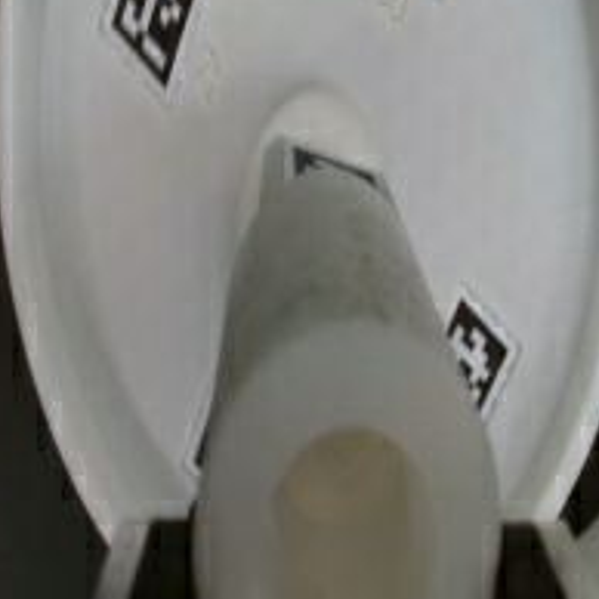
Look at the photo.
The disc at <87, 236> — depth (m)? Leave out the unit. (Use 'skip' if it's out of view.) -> 0.176
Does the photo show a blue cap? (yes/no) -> no
